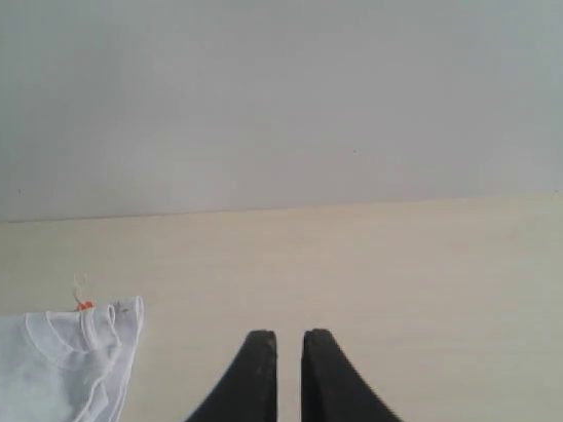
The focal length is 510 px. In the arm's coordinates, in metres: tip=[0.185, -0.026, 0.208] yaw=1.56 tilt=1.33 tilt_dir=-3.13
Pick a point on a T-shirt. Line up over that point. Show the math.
T-shirt: pixel (31, 390)
Spot straight below the gripper: below the image
Error right in the image ≈ -0.224 m
Error up in the image ≈ 0.193 m
Image right, in the arm's axes = (cos(yaw), sin(yaw)) = (cos(1.56), sin(1.56)) = (0.011, 1.000)
Image up, in the arm's axes = (-sin(yaw), cos(yaw)) = (-1.000, 0.011)
Move = error right × image right + error up × image up = -0.224 × (0.011, 1.000) + 0.193 × (-1.000, 0.011) = (-0.195, -0.222) m
New position = tip + move = (0.185, -0.026) + (-0.195, -0.222) = (-0.010, -0.248) m
Length of the move = √((-0.195)² + (-0.222)²) = 0.295 m
Lined up already (within 0.02 m)? 0.295 ≥ 0.02, so no
